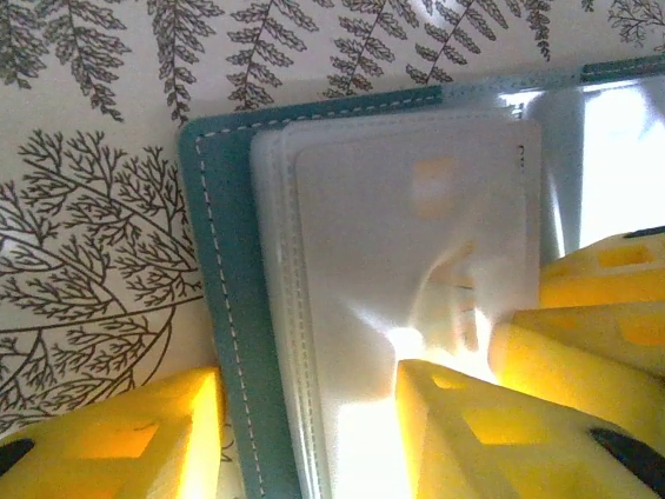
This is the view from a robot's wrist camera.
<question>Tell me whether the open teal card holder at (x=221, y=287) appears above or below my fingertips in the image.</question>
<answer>Above.</answer>
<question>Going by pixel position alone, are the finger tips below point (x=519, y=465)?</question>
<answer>No.</answer>
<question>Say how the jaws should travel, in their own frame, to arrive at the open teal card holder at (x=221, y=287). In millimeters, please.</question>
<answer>17 mm left; 21 mm up; 4 mm forward.</answer>
